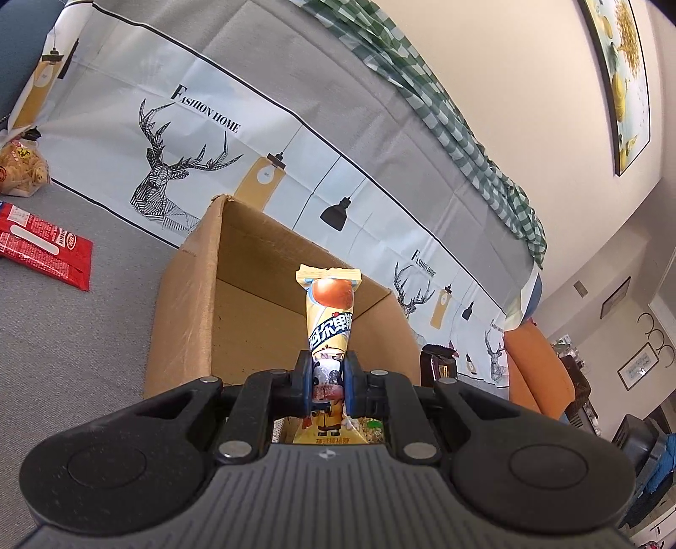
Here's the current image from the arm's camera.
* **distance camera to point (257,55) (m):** 0.396
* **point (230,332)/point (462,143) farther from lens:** point (462,143)
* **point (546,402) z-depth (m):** 1.019
